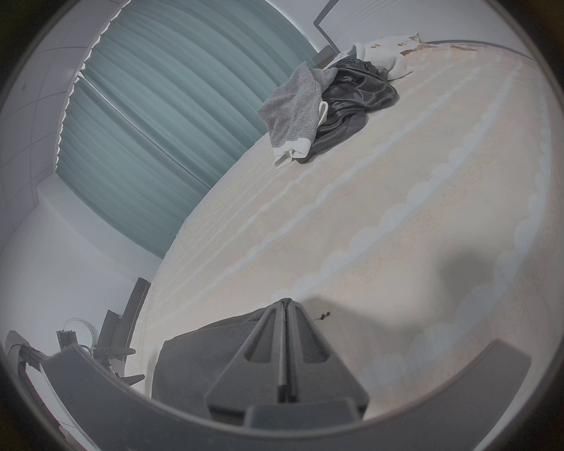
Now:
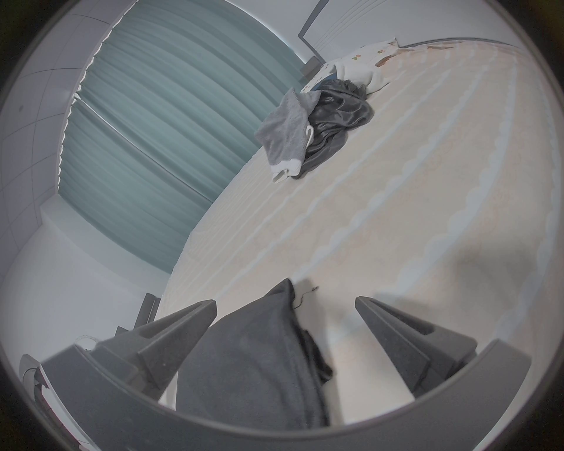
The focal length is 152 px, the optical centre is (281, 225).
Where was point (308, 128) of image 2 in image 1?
[322, 103]
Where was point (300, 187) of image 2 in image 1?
[308, 172]
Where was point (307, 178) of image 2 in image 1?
[317, 161]
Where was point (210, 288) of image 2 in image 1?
[193, 284]
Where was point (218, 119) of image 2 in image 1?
[222, 103]
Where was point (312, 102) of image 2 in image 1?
[327, 78]
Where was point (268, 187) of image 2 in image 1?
[268, 172]
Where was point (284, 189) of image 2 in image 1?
[287, 174]
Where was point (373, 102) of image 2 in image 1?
[397, 87]
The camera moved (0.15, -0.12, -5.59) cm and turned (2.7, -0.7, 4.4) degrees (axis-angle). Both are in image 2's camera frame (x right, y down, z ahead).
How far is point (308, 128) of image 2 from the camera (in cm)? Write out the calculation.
Same point in image 1: (322, 103)
Lens distortion: too large to triangulate
Depth by eye ~ 26.5 cm
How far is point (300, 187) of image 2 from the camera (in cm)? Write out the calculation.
Same point in image 1: (308, 172)
Lens distortion: small
With the camera's turn undone = (308, 172) rotated by (-2.7, 0.7, -4.4) degrees = (306, 178)
Parallax in y = 178 - 187 = -9 px, too small to triangulate
Depth by eye ~ 28.0 cm
